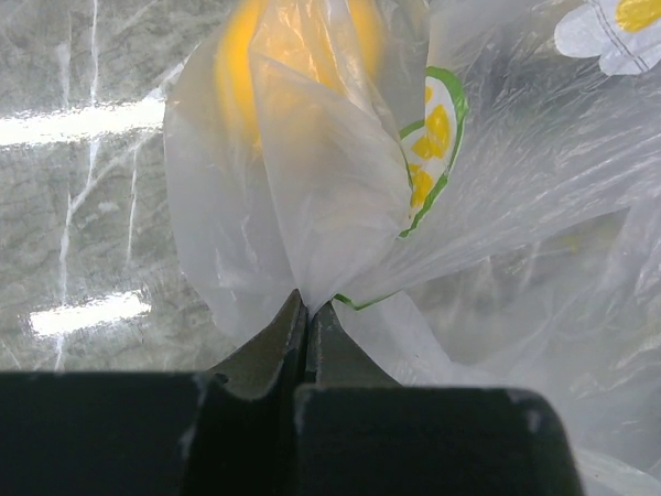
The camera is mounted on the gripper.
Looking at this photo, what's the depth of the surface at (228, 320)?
0.25 m
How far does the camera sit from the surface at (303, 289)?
0.15 m
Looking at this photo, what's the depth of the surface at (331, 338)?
0.10 m
